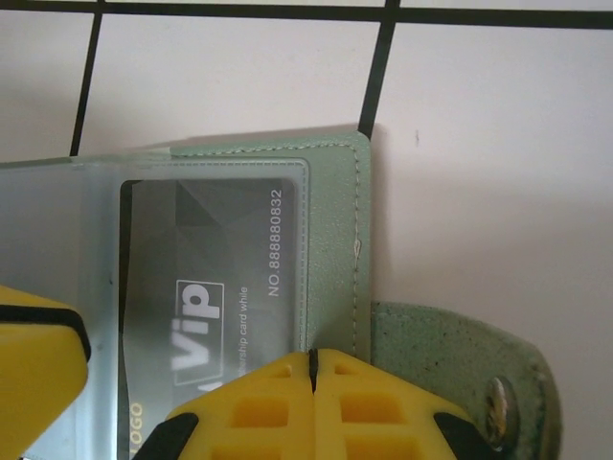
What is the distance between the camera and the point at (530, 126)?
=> 0.084 m
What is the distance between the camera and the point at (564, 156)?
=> 0.082 m
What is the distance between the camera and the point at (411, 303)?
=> 0.092 m
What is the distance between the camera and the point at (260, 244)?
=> 0.097 m
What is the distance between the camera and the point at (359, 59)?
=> 0.097 m
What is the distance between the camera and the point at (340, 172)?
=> 0.094 m
